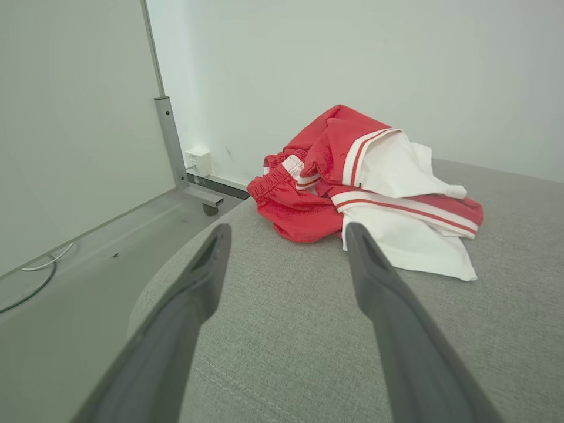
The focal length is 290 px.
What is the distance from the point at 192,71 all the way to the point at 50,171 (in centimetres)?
52.3

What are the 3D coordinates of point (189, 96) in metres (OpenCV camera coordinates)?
(-0.318, -0.395, 0.998)

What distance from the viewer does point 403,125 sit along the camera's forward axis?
0.67m

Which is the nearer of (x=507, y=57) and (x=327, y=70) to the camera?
(x=507, y=57)

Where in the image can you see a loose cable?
[16, 304]

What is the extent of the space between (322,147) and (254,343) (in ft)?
0.68

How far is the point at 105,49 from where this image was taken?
0.71 m

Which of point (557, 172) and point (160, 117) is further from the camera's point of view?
point (160, 117)

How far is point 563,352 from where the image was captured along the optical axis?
186 millimetres

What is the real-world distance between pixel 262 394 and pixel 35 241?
0.76 m

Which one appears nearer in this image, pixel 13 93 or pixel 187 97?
pixel 13 93

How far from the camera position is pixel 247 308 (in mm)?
246

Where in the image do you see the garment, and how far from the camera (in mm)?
(374, 183), 294 mm

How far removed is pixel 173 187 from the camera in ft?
3.17

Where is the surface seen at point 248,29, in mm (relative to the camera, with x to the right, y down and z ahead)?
(-92, -493, 789)

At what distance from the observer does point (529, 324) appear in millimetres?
205

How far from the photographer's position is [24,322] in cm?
64.0

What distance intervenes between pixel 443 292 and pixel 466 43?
0.56 m

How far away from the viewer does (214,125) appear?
0.99 meters
